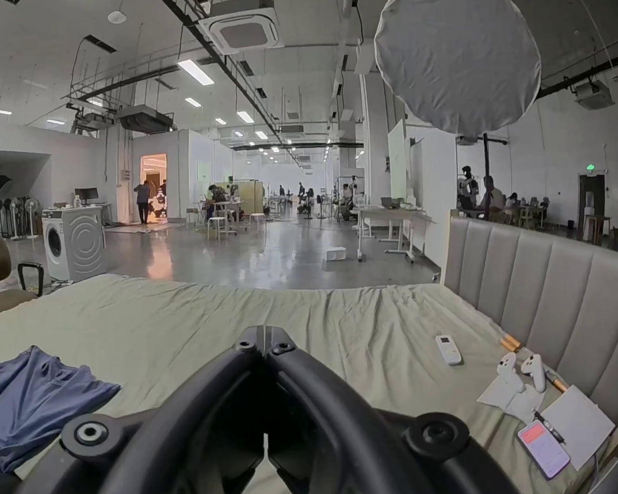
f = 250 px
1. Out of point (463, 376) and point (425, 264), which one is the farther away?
point (425, 264)
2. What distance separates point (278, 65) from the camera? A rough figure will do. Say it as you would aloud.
twenty-one feet
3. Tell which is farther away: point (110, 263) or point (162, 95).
point (162, 95)
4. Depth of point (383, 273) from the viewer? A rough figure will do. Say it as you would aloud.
ten feet
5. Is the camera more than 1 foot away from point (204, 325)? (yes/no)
yes
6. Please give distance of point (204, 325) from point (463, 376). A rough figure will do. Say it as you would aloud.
three feet
